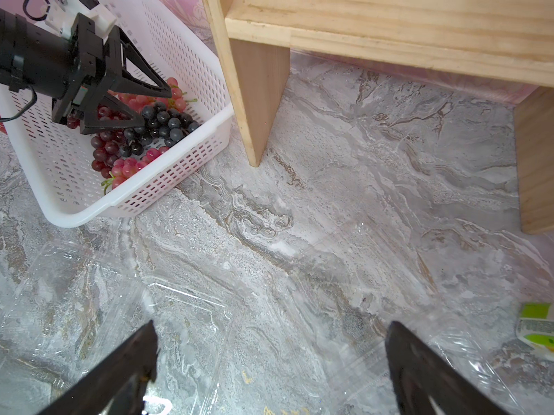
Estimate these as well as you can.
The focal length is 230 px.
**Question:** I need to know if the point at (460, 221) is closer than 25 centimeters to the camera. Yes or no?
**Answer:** no

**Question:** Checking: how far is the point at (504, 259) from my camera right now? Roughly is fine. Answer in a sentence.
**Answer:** From where the picture was taken, the point at (504, 259) is about 32 centimeters away.

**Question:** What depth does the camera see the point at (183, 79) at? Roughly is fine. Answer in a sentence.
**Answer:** The point at (183, 79) appears at a camera distance of 41 centimeters.

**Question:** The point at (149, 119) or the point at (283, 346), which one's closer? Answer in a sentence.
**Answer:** Of the point at (283, 346) and the point at (149, 119), nearest the camera position is the point at (283, 346).

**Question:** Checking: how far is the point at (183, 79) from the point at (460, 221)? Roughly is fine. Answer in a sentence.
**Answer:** The straight-line distance between the point at (183, 79) and the point at (460, 221) is 49 centimeters.

